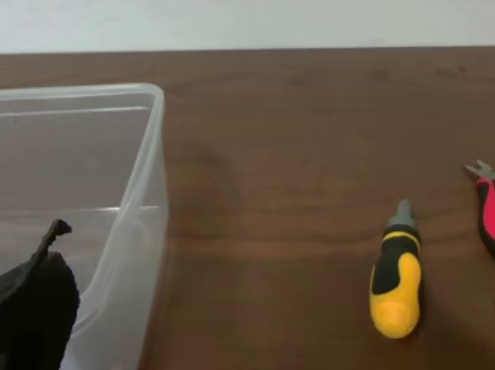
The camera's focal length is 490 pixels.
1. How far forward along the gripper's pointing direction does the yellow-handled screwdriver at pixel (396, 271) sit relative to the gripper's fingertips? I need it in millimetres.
Roughly 140 millimetres ahead of the tips.
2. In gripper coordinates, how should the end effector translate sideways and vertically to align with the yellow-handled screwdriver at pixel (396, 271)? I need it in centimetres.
Go 5.1 centimetres right and 12.3 centimetres down.
